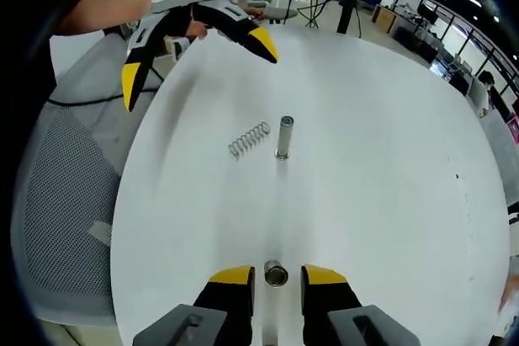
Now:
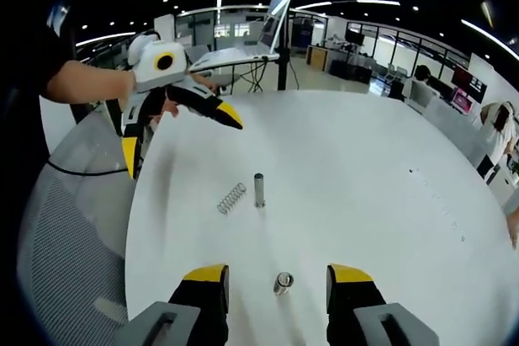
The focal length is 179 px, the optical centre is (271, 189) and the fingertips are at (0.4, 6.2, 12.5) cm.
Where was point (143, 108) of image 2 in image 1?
[156, 30]
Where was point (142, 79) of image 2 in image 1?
out of view
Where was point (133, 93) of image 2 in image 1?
[149, 13]
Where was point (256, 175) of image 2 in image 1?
[285, 118]
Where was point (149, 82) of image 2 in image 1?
[167, 0]
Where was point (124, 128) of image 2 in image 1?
[129, 53]
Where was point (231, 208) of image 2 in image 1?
[245, 150]
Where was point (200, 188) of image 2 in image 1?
[216, 120]
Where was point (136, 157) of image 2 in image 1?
[137, 84]
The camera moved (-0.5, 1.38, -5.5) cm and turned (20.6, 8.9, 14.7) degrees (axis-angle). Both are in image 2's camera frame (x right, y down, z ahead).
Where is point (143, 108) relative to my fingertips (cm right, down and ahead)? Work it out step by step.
Same point in image 1: (156, 30)
Lens distortion: too large to triangulate
Depth by eye ≈ 16.4 cm
Right of the camera ≈ -16.1 cm
Down from the camera ≈ -10.3 cm
From the fingertips = (right, down, depth) - fingertips = (-16.1, -10.3, 16.4) - (0.4, 6.2, 12.5) = (-16.5, -16.5, 3.9) cm
Would closing now pinch that exact spot? no
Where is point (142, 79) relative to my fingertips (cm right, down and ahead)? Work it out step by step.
Same point in image 1: out of view, so can't triangulate
Depth by eye ≈ 13.7 cm
Right of the camera ≈ -15.1 cm
Down from the camera ≈ -12.9 cm
From the fingertips = (right, down, depth) - fingertips = (-15.1, -12.9, 13.7) - (0.4, 6.2, 12.5) = (-15.5, -19.1, 1.2) cm
Would closing now pinch that exact spot? no
